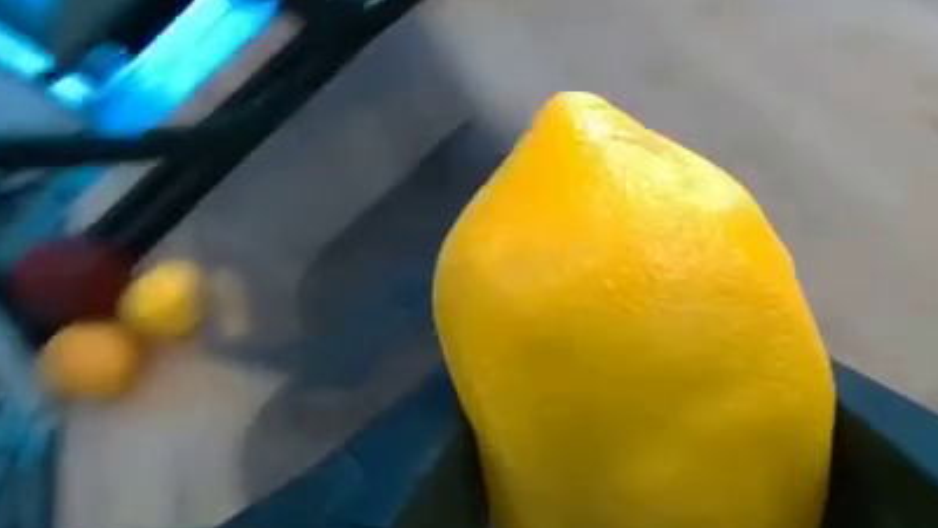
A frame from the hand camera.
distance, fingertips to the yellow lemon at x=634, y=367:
30 millimeters
